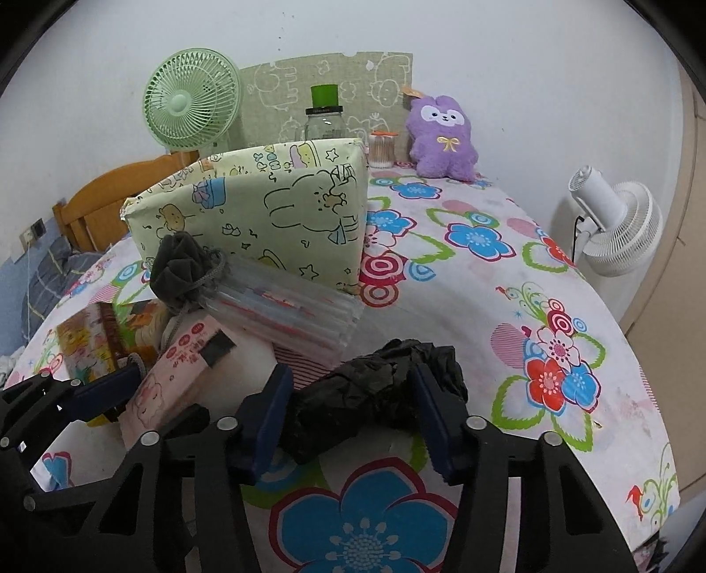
Query: what depth is the flowered cloth located at (477, 273) at
No need to be exact.
Result: 22 centimeters.
Query: What's the camera depth reading for the spot at pixel (143, 344)? No need to be exact.
Result: 15 centimeters.
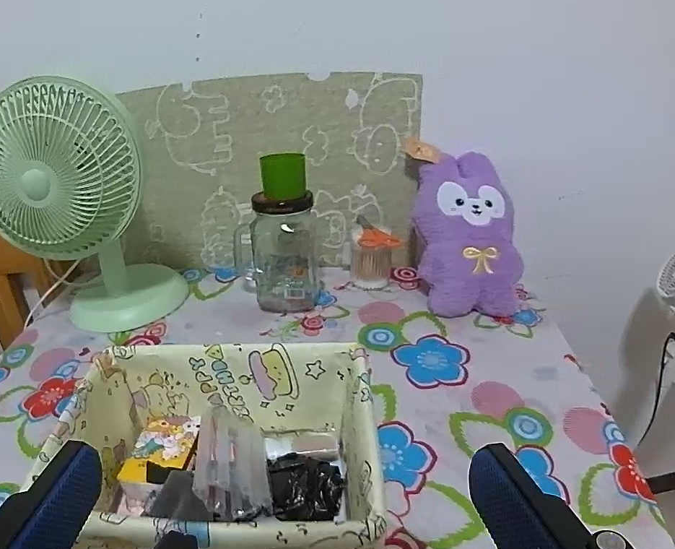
Query: what depth is the yellow cartoon-print pack located at (159, 448) at
No need to be exact.
Result: 28 centimeters.
Query: What's the camera depth reading for the green fan located at (58, 192)? No need to be exact.
Result: 38 centimeters.
